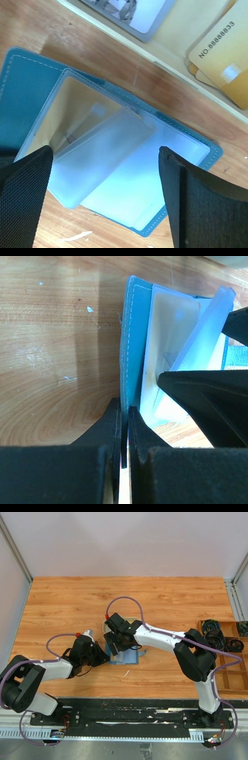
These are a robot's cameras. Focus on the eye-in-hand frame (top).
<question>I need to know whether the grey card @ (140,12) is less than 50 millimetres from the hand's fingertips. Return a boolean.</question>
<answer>false</answer>
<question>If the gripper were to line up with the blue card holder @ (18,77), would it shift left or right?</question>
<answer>It's left for the blue card holder @ (18,77).</answer>
